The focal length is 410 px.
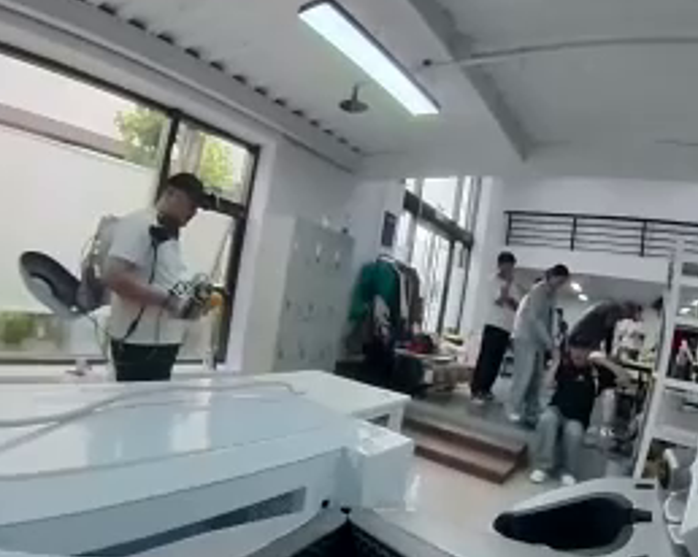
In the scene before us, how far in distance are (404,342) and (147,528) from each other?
4762 millimetres

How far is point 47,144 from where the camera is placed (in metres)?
2.573

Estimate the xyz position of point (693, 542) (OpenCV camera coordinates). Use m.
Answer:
(0.154, 0.113, 0.127)

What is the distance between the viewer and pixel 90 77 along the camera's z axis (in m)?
2.710

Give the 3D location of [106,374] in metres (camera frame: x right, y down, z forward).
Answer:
(-1.714, 0.660, 2.576)

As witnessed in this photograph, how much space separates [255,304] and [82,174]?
1.870 meters

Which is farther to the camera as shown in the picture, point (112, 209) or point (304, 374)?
point (112, 209)

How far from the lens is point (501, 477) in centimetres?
280.5

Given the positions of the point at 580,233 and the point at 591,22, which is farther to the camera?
the point at 580,233

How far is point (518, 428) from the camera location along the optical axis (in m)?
3.333

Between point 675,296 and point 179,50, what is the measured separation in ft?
13.243

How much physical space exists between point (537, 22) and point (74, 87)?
3.221 m

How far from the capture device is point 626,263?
5.631 meters

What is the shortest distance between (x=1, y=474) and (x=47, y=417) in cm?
11.6

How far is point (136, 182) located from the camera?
3.199 m

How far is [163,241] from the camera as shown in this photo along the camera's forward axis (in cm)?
170.8

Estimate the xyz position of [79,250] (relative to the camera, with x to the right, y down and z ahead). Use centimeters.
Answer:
(-212.9, -25.5, 289.4)

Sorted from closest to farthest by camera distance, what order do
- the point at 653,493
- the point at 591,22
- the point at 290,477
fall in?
the point at 653,493 → the point at 290,477 → the point at 591,22

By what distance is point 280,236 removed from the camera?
12.043ft

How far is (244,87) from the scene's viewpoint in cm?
341.9

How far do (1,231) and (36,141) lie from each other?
0.699 meters

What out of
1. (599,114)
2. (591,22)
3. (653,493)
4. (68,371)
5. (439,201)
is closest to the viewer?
(653,493)

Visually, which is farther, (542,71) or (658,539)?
(542,71)
